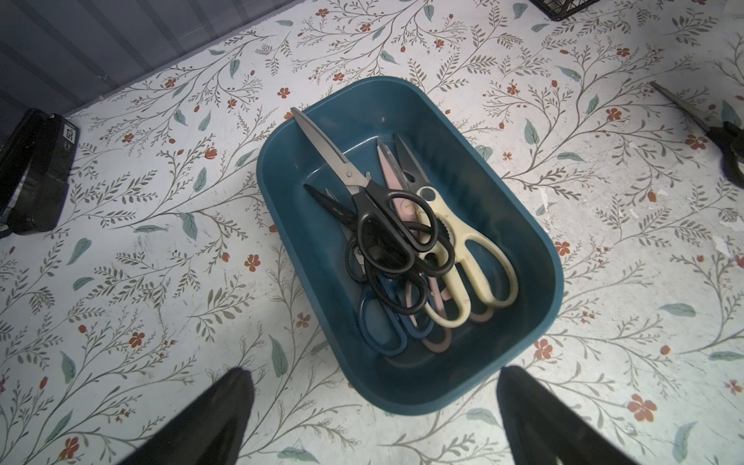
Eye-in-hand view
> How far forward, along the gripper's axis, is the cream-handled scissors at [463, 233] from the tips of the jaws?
14.6 cm
